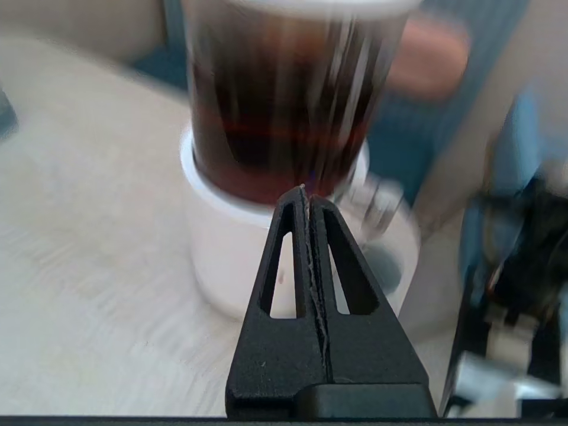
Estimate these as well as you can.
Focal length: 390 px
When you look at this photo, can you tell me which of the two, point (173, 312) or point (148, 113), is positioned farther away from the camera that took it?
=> point (148, 113)
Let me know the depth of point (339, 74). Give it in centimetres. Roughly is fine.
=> around 30 cm
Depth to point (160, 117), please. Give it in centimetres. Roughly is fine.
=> around 81 cm
